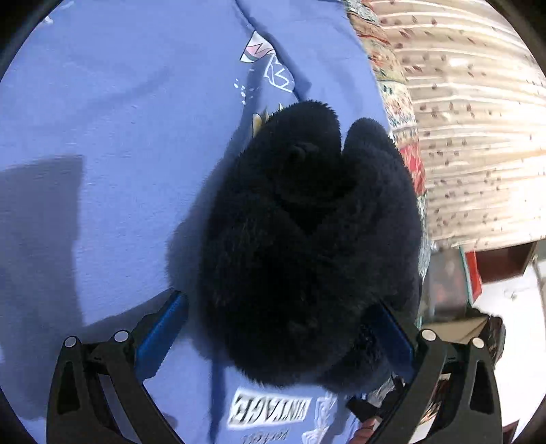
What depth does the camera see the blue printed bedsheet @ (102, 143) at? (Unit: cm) roughly 8 centimeters
